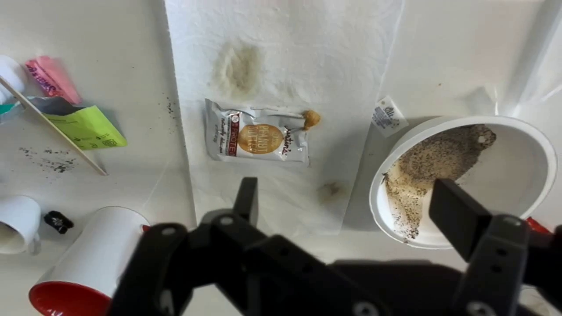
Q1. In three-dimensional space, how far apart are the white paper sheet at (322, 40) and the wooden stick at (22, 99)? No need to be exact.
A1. About 25 cm.

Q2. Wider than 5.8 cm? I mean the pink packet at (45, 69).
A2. No.

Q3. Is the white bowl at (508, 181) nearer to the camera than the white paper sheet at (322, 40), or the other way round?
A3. The white paper sheet.

